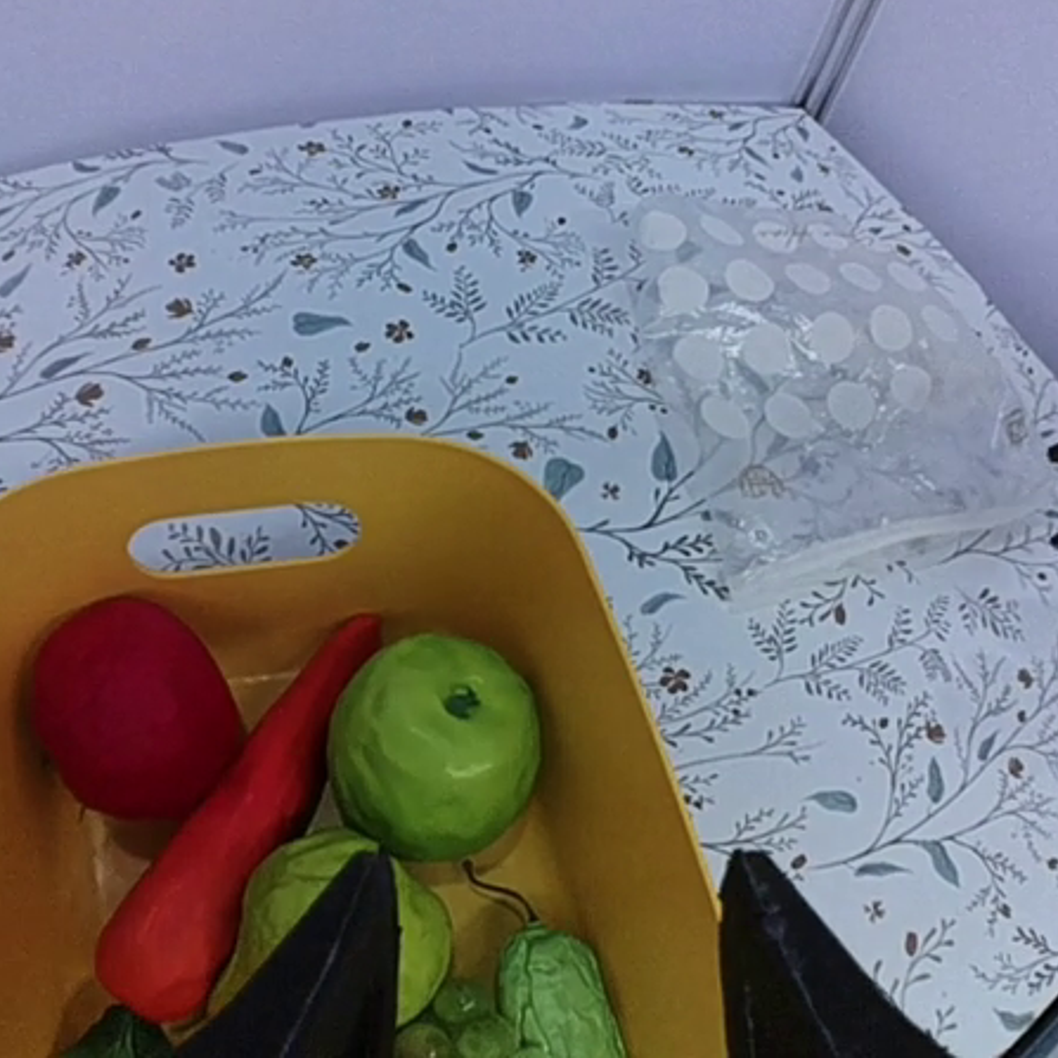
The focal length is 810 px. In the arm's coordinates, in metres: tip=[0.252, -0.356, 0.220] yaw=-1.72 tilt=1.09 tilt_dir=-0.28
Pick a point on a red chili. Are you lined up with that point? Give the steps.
Red chili: at (247, 810)
Where the gripper would land if lowered straight down: (438, 943)
Gap right in the picture ≈ -0.066 m
Gap up in the picture ≈ 0.040 m
Picture right, in the arm's axes = (cos(yaw), sin(yaw)) = (cos(-1.72), sin(-1.72)) = (-0.149, -0.989)
Picture up, in the arm's axes = (-sin(yaw), cos(yaw)) = (0.989, -0.149)
Move = gap right × picture right + gap up × picture up = -0.066 × (-0.149, -0.989) + 0.040 × (0.989, -0.149) = (0.049, 0.059) m
Target = tip + move = (0.252, -0.356) + (0.049, 0.059) = (0.301, -0.297) m
Length of the move = √(0.049² + 0.059²) = 0.077 m
Lined up (within 0.02 m)? 0.077 ≥ 0.02, so no
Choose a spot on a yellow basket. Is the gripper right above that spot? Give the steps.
Yellow basket: at (519, 562)
Where the gripper would land if lowered straight down: (438, 943)
Gap right in the picture ≈ 0.016 m
Gap up in the picture ≈ 0.121 m
Picture right, in the arm's axes = (cos(yaw), sin(yaw)) = (cos(-1.72), sin(-1.72)) = (-0.149, -0.989)
Picture up, in the arm's axes = (-sin(yaw), cos(yaw)) = (0.989, -0.149)
Move = gap right × picture right + gap up × picture up = 0.016 × (-0.149, -0.989) + 0.121 × (0.989, -0.149) = (0.117, -0.034) m
Target = tip + move = (0.252, -0.356) + (0.117, -0.034) = (0.369, -0.390) m
Length of the move = √(0.117² + (-0.034)²) = 0.122 m
Lined up (within 0.02 m)? 0.122 ≥ 0.02, so no
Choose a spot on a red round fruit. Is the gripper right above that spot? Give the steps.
Red round fruit: at (133, 704)
Where the gripper would land if lowered straight down: (438, 943)
Gap right in the picture ≈ -0.101 m
Gap up in the picture ≈ 0.060 m
Picture right, in the arm's axes = (cos(yaw), sin(yaw)) = (cos(-1.72), sin(-1.72)) = (-0.149, -0.989)
Picture up, in the arm's axes = (-sin(yaw), cos(yaw)) = (0.989, -0.149)
Move = gap right × picture right + gap up × picture up = -0.101 × (-0.149, -0.989) + 0.060 × (0.989, -0.149) = (0.074, 0.091) m
Target = tip + move = (0.252, -0.356) + (0.074, 0.091) = (0.326, -0.265) m
Length of the move = √(0.074² + 0.091²) = 0.117 m
Lined up (within 0.02 m)? 0.117 ≥ 0.02, so no
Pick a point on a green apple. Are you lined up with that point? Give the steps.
Green apple: at (431, 744)
Where the gripper would land if lowered straight down: (438, 943)
Gap right in the picture ≈ -0.006 m
Gap up in the picture ≈ 0.061 m
Picture right, in the arm's axes = (cos(yaw), sin(yaw)) = (cos(-1.72), sin(-1.72)) = (-0.149, -0.989)
Picture up, in the arm's axes = (-sin(yaw), cos(yaw)) = (0.989, -0.149)
Move = gap right × picture right + gap up × picture up = -0.006 × (-0.149, -0.989) + 0.061 × (0.989, -0.149) = (0.061, -0.003) m
Target = tip + move = (0.252, -0.356) + (0.061, -0.003) = (0.313, -0.359) m
Length of the move = √(0.061² + (-0.003)²) = 0.061 m
Lined up (within 0.02 m)? 0.061 ≥ 0.02, so no
